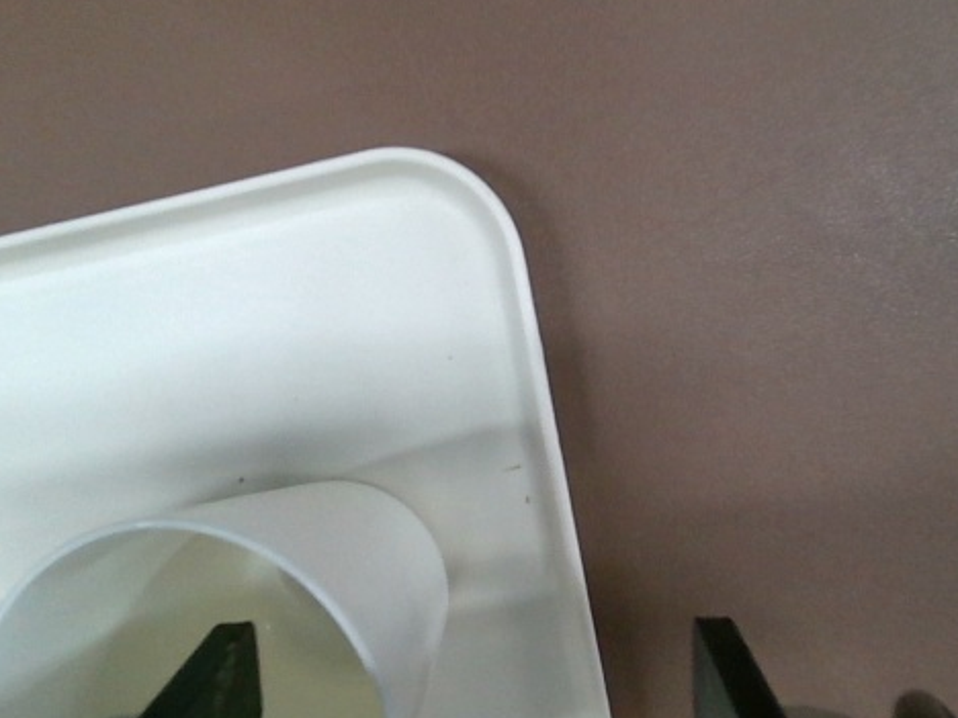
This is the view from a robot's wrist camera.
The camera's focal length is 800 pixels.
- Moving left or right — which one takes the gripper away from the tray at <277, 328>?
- Right.
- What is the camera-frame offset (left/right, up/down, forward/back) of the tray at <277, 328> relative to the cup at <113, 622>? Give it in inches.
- Right by 0.9 in / up by 2.5 in / forward by 1.6 in.
